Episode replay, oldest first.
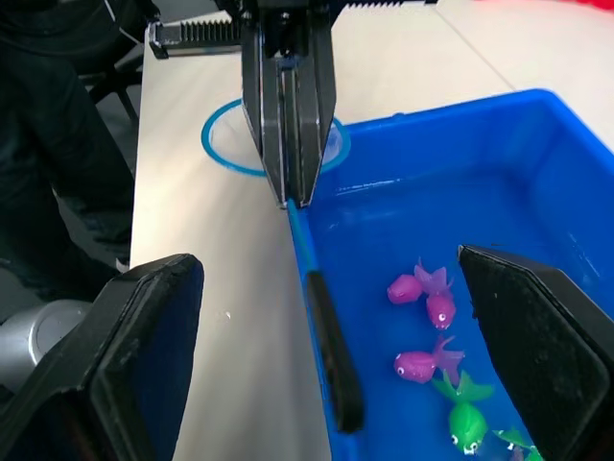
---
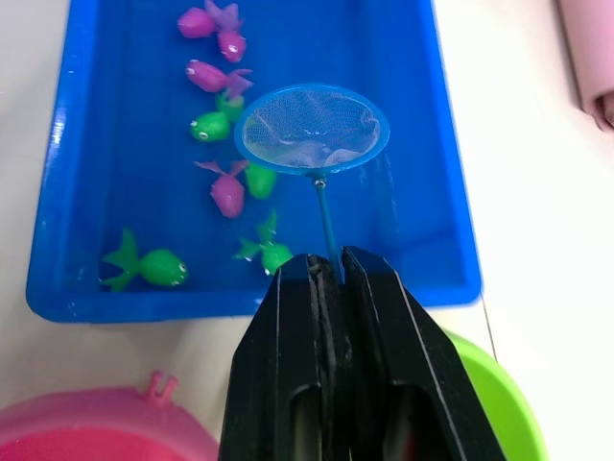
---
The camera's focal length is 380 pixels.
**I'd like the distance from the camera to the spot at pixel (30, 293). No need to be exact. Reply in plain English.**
Measured from the camera, the spot at pixel (30, 293) is 12 cm away.

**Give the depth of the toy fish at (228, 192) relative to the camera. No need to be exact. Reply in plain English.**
Relative to the camera, the toy fish at (228, 192) sits at a depth of 21 cm.

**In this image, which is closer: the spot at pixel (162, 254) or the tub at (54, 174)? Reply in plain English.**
Comparing how far the spot at pixel (162, 254) and the tub at (54, 174) are from the camera, the nearer is the tub at (54, 174).

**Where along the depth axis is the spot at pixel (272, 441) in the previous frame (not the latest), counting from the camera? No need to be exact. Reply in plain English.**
From the look of it, the spot at pixel (272, 441) in the previous frame (not the latest) is 23 cm from the camera.

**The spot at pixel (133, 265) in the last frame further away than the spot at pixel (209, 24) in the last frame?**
No

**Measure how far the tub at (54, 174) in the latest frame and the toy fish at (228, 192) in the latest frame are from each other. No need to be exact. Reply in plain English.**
As the crow flies, the tub at (54, 174) in the latest frame to the toy fish at (228, 192) in the latest frame is 9 cm.

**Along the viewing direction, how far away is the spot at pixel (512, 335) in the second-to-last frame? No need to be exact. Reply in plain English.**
The distance from the camera to the spot at pixel (512, 335) in the second-to-last frame is 8 cm.

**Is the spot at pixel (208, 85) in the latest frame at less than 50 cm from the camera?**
Yes

